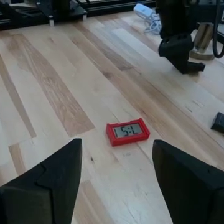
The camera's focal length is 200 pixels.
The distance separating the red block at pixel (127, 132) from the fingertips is 20.8 cm.
